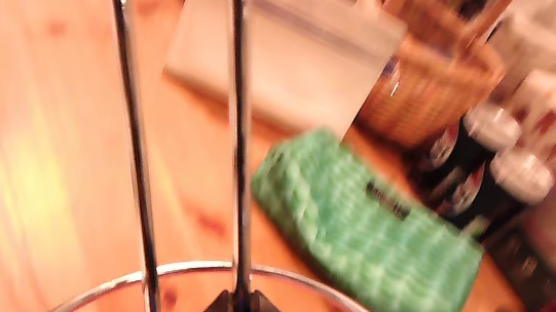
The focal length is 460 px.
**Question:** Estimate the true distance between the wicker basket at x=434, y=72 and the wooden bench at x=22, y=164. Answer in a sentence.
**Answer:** Between the wicker basket and the wooden bench, the distance is 0.429 m.

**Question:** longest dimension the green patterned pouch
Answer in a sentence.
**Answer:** The true length of the green patterned pouch, not its pixel size, is 0.213 m.

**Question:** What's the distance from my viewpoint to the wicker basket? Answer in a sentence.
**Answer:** From where the picture was taken, the wicker basket is about 0.512 m away.

